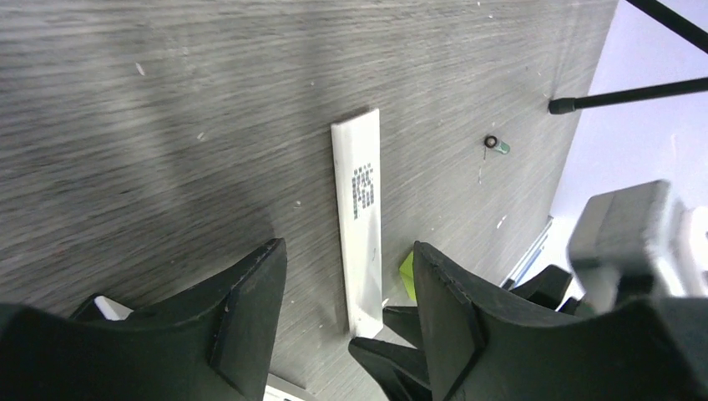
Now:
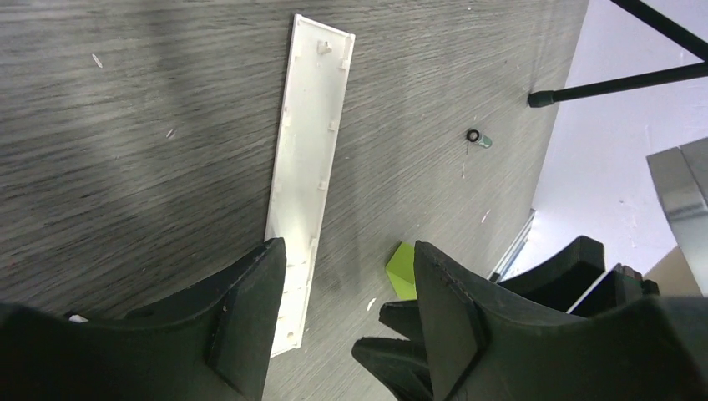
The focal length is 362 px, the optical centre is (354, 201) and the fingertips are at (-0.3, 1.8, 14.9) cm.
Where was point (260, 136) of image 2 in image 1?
[283, 139]
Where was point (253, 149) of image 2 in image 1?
[276, 152]
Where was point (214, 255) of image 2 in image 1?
[236, 250]
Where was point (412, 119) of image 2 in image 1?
[430, 125]
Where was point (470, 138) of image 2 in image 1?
[488, 144]
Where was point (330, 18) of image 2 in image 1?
[353, 28]
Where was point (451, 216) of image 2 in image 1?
[466, 221]
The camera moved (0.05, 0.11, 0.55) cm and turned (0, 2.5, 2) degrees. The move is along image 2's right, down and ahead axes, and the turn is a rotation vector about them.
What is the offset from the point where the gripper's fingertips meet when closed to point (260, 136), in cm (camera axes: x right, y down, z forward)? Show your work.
Same point in image 1: (283, 139)
Lens distortion: small
With the camera's turn undone = (283, 139) rotated by (0, -2.5, -2) degrees = (264, 141)
Parallax in y = 141 - 136 = 5 px, too small to triangulate
Estimated depth ≈ 13.1 cm
Right of the camera = (x - centre x) * depth / focal length = (260 - 354) * 13.1 / 362 = -3.4 cm
Down from the camera = (y - centre y) * depth / focal length = (136 - 201) * 13.1 / 362 = -2.4 cm
From the fingertips = (right, down, depth) - fingertips = (-3.4, -2.4, 13.1) - (-0.3, 1.8, 14.9) = (-3.1, -4.2, -1.8) cm
Would the fingertips close on that exact spot? no
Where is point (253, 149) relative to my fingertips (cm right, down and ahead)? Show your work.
Same point in image 1: (276, 152)
Lens distortion: small
With the camera's turn undone = (276, 152) rotated by (0, -2.5, -2) degrees = (258, 155)
Parallax in y = 155 - 149 = 6 px, too small to triangulate
Estimated depth ≈ 13.1 cm
Right of the camera = (x - centre x) * depth / focal length = (253 - 354) * 13.1 / 362 = -3.7 cm
Down from the camera = (y - centre y) * depth / focal length = (149 - 201) * 13.1 / 362 = -1.9 cm
From the fingertips = (right, down, depth) - fingertips = (-3.7, -1.9, 13.1) - (-0.3, 1.8, 14.9) = (-3.4, -3.7, -1.8) cm
Would the fingertips close on that exact spot? no
